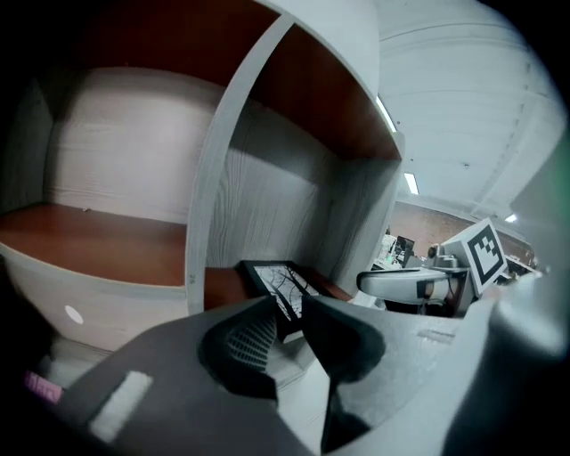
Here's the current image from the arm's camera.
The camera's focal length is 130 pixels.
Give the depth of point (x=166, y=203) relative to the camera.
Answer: approximately 138 mm
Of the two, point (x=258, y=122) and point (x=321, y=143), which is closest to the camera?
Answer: point (x=258, y=122)
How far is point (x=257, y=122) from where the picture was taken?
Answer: approximately 163 mm
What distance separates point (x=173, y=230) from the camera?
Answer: approximately 134 mm
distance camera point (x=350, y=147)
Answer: approximately 212 mm
